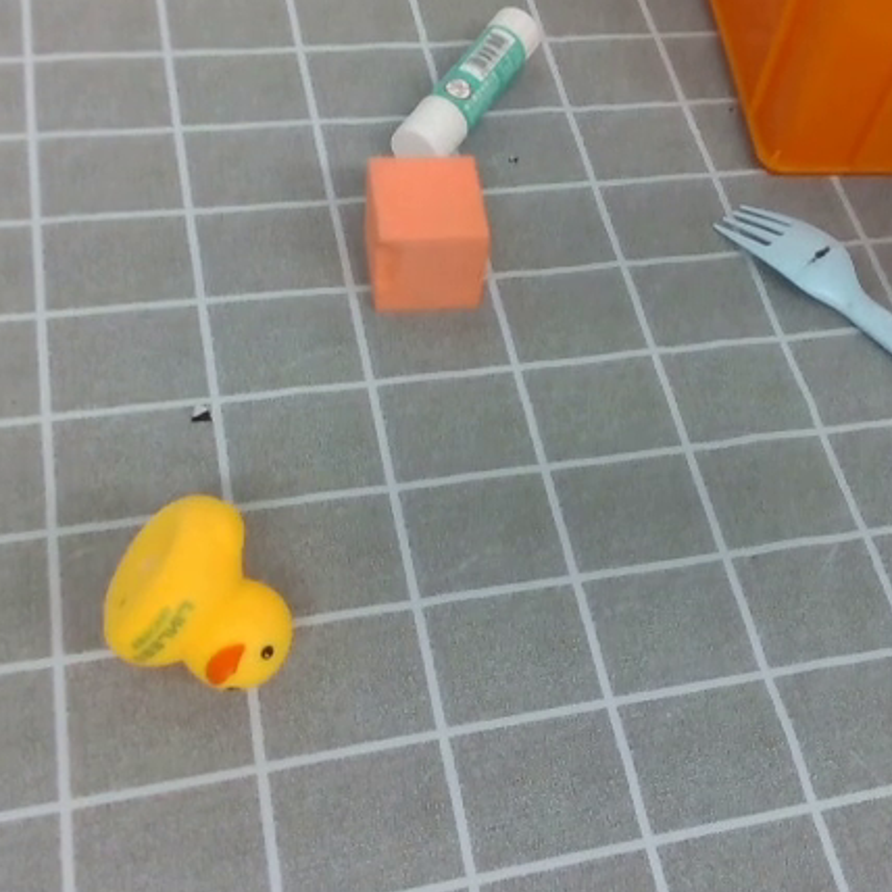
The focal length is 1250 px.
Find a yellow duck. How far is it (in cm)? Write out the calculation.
Pixel: (182, 603)
Endpoints: (120, 566), (291, 614)
Apparent span = √((291 − 120)² + (614 − 566)²) = 178 px
Physical span ≈ 4.7 cm
Distance = focal length × physical span / apparent span = 1250 × 4.7 / 178 = 33.0 cm
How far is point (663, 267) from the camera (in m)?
0.46
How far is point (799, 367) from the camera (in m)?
0.45
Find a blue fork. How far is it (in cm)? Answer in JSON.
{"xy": [788, 244], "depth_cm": 46.4}
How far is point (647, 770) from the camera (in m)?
0.35
